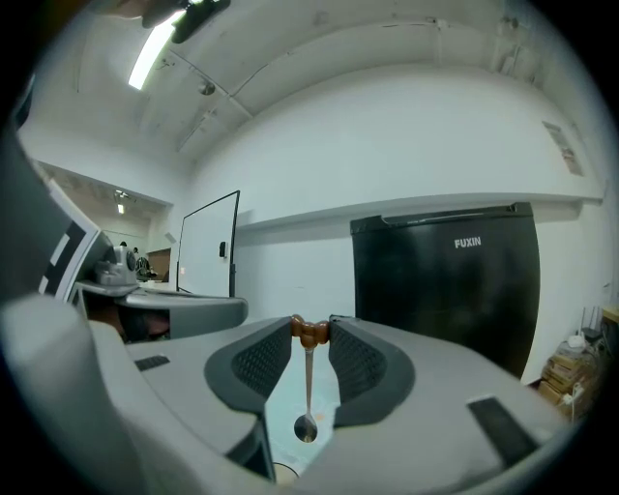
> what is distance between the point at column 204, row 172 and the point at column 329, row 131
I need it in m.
around 2.01 m
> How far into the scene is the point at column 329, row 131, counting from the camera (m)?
around 0.90 m
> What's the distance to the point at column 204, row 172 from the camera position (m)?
around 1.82 m
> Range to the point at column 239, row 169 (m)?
around 1.33 m
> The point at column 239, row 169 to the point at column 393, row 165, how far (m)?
around 1.40 m
